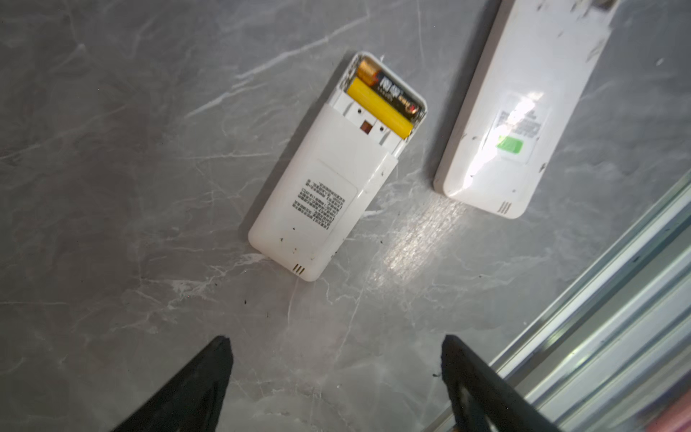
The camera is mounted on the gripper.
Prompt: lateral/vertical alignment correction for the black-and-gold battery located at [392, 94]
Response: Right 3.4 cm, up 8.2 cm.

Prompt: Estimate the vertical offset, in the tool frame, from the end-effector axis to the white remote control located at [329, 194].
Response: Up 3.1 cm.

Prompt: With 4 cm more along my pointing direction, would I still be short of the white remote control located at [329, 194]? Yes or no?
Response: Yes.

Prompt: Is the black-and-gold battery located at [392, 94] still farther away than 20 cm along the line the tool tip is pointing? Yes or no?
Response: No.

